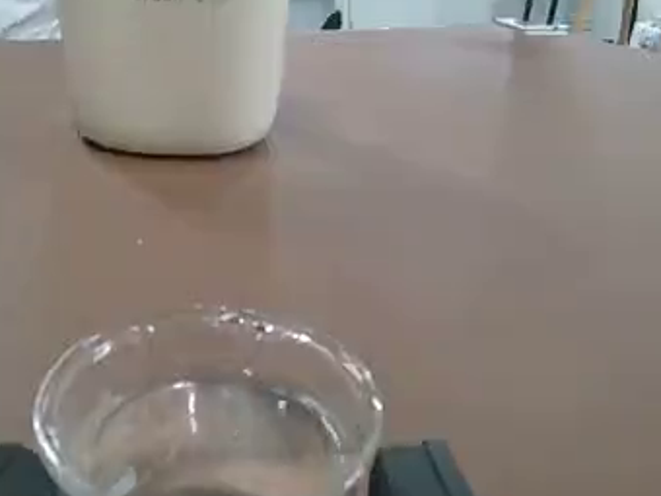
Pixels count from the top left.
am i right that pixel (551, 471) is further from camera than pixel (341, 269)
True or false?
false
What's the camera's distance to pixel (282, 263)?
approximately 32.2 cm
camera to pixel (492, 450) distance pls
approximately 23.1 cm
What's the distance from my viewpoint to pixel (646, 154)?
approximately 49.4 cm
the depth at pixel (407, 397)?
approximately 25.0 cm
